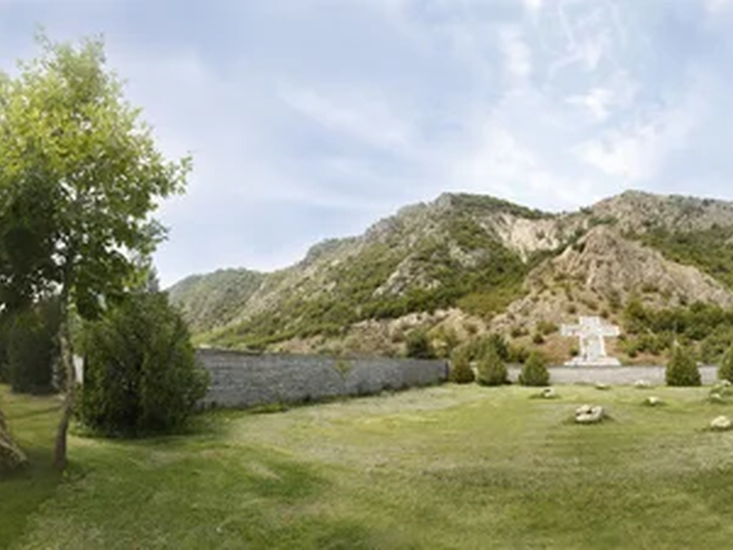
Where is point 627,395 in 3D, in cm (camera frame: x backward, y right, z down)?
(-2960, 1188, 552)

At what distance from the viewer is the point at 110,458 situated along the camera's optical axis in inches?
565

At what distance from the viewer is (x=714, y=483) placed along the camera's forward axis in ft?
37.0

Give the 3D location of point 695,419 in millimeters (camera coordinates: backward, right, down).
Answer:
(-19822, 10199, 4529)

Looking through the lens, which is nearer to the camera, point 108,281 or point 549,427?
point 108,281

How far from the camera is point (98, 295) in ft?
47.8

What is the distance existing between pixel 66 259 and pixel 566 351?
2119 inches

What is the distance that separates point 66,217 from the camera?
44.9 feet

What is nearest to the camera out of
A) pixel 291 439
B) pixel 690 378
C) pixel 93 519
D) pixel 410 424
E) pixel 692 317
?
pixel 93 519

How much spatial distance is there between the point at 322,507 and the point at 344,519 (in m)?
0.80

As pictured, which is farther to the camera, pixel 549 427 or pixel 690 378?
pixel 690 378

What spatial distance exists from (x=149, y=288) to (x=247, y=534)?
1304cm

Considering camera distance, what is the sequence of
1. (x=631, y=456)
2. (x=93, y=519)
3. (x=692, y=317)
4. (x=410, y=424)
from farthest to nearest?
(x=692, y=317) > (x=410, y=424) > (x=631, y=456) > (x=93, y=519)

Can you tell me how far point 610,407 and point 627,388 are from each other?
11.6 meters

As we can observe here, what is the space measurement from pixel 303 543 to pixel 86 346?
11194mm

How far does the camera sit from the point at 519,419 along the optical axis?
2222cm

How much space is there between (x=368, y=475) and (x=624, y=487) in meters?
4.85

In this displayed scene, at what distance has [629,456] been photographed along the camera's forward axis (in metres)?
14.3

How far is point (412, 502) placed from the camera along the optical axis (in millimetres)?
11450

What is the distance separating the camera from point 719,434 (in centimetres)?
1630

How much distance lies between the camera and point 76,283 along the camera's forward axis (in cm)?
1413

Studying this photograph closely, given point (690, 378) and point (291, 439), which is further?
point (690, 378)

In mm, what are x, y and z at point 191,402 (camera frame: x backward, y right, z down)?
(-19796, -4606, 3497)
